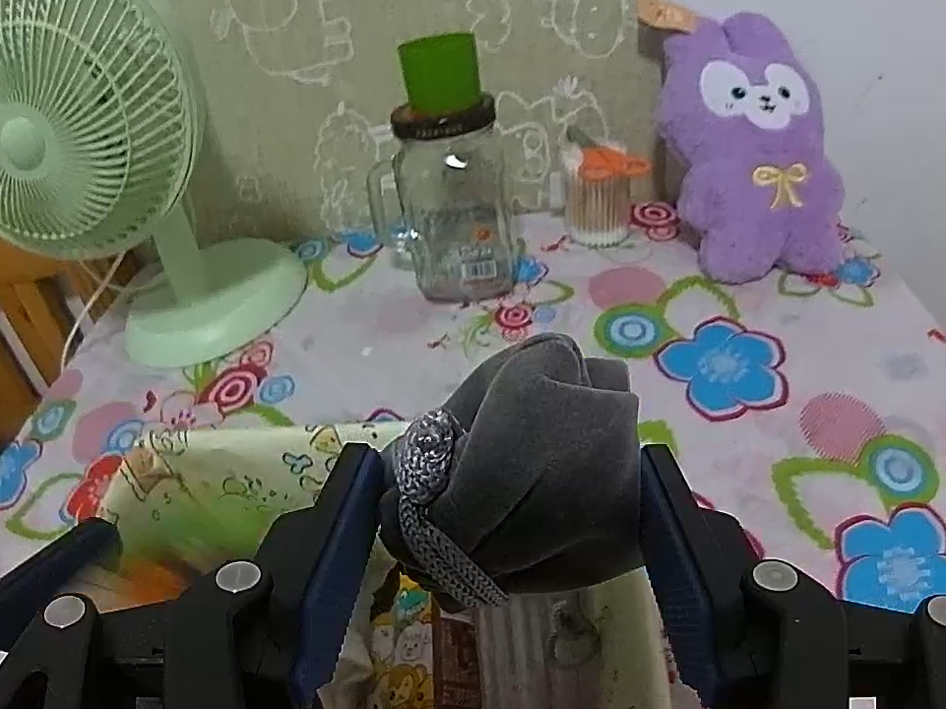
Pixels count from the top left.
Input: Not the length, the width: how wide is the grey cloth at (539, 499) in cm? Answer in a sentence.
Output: My estimate is 3 centimeters.
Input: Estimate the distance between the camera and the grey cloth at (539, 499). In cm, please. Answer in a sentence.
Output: That's 10 centimeters.
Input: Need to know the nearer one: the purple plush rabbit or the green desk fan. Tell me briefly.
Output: The green desk fan.
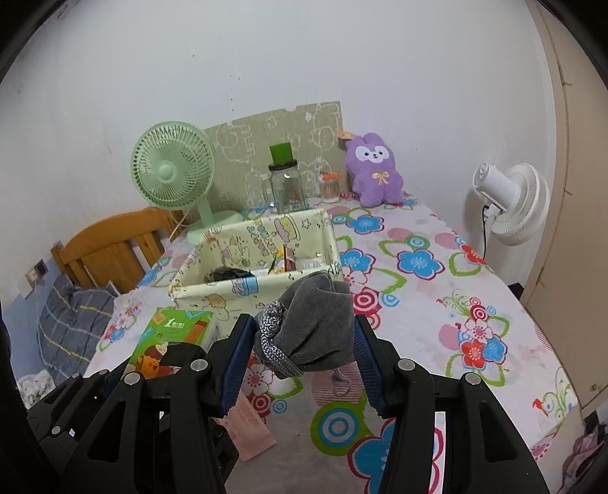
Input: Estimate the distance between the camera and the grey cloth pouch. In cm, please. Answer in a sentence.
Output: That's 10 centimeters.
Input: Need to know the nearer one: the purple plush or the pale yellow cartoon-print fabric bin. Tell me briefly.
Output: The pale yellow cartoon-print fabric bin.
